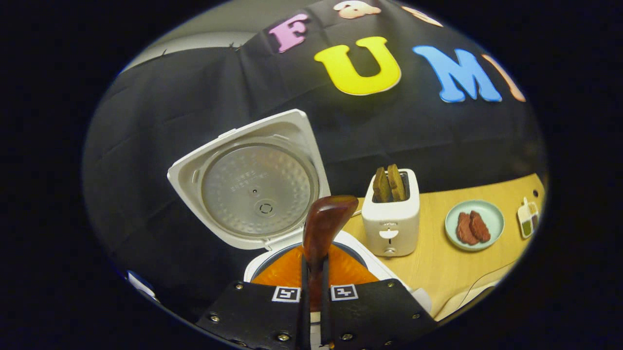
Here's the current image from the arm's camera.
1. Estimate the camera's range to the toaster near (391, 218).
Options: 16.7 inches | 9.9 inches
9.9 inches
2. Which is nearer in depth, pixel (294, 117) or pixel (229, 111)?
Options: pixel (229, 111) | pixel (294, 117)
pixel (294, 117)
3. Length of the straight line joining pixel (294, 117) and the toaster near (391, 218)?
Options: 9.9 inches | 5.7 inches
9.9 inches
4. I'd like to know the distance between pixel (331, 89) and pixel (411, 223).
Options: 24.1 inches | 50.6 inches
24.1 inches
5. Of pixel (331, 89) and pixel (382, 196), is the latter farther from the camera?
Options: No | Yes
No
